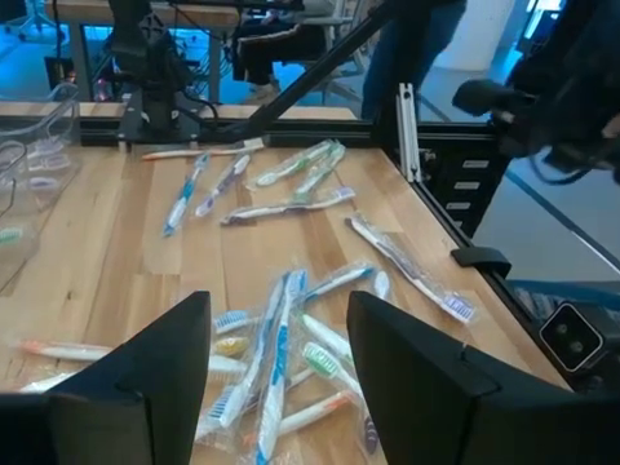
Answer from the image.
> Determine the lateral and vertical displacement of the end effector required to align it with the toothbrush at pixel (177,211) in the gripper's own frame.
96 mm left, 88 mm down
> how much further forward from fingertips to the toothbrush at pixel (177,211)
about 386 mm
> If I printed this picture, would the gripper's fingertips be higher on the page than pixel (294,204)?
no
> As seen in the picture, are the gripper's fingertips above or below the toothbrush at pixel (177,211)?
below
